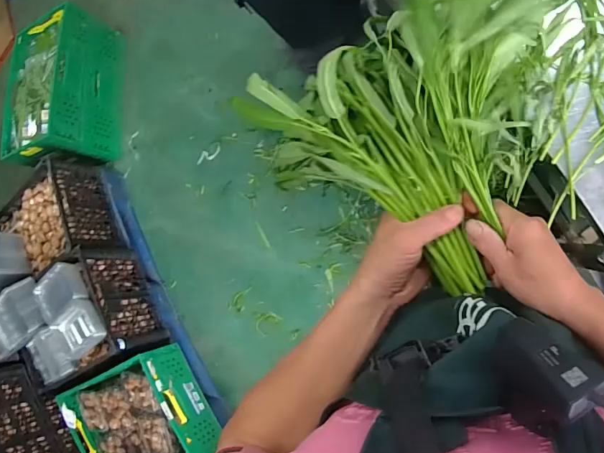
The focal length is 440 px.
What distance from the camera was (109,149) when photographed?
1770 mm

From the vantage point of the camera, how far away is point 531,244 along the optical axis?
34.8cm

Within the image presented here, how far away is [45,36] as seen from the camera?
164.5 centimetres

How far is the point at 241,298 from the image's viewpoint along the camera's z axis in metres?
1.58

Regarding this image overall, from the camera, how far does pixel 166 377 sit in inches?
52.02

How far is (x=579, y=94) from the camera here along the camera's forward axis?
49.8 cm

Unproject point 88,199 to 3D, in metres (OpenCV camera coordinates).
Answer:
(-0.828, -0.086, 1.557)

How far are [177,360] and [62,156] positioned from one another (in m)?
0.94

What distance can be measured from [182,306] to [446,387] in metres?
1.55

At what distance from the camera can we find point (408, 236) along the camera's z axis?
392 millimetres

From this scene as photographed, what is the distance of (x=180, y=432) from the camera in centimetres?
124.2

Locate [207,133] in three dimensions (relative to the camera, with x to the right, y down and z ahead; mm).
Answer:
(-379, -354, 1685)

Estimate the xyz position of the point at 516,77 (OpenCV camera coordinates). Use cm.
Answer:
(27.6, -19.5, 50.5)

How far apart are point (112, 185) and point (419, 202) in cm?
160.2

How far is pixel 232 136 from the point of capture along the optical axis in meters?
1.64

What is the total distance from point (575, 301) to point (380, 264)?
18.4 cm
